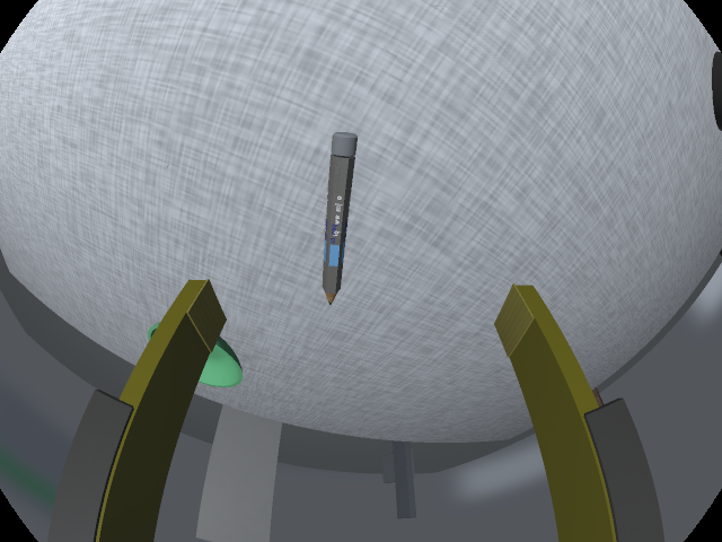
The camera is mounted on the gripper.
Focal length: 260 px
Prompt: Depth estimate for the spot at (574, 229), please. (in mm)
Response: The spot at (574, 229) has a depth from the camera of 131 millimetres.

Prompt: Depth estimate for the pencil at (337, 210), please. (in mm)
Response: The pencil at (337, 210) has a depth from the camera of 116 millimetres.

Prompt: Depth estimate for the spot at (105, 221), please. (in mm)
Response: The spot at (105, 221) has a depth from the camera of 120 millimetres.

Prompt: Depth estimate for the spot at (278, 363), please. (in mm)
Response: The spot at (278, 363) has a depth from the camera of 210 millimetres.

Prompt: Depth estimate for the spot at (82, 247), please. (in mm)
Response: The spot at (82, 247) has a depth from the camera of 131 millimetres.

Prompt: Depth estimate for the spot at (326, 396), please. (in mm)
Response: The spot at (326, 396) has a depth from the camera of 251 millimetres.

